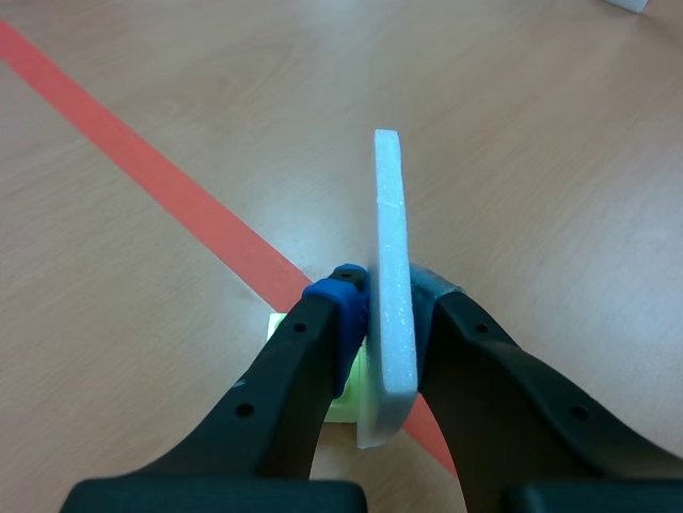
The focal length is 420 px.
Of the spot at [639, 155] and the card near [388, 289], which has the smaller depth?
That's the card near [388, 289].

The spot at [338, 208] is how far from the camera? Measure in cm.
It's roughly 18.5 centimeters from the lens.

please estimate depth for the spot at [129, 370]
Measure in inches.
It's roughly 5.8 inches from the lens.

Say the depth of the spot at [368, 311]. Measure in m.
That's 0.108 meters.

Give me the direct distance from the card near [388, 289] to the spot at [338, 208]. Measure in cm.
10.3 centimeters or so.

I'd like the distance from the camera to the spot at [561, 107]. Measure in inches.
That's 8.6 inches.

